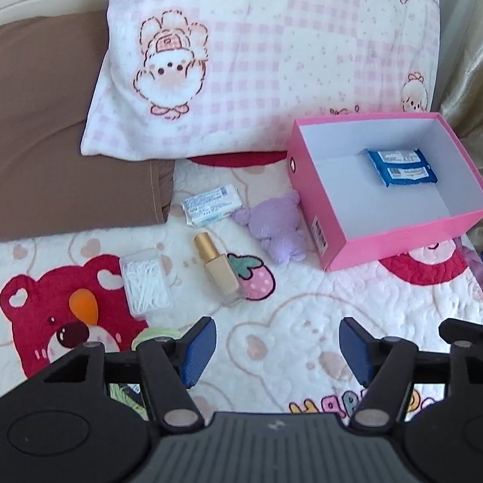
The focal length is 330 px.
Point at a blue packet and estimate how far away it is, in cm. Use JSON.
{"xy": [401, 167], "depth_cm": 54.6}
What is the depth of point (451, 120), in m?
0.718
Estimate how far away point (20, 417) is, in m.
0.048
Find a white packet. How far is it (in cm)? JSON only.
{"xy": [212, 204], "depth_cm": 47.2}
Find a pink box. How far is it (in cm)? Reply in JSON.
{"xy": [401, 240], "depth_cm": 43.0}
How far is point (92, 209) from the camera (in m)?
0.424
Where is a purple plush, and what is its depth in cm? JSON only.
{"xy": [277, 229], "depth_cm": 45.7}
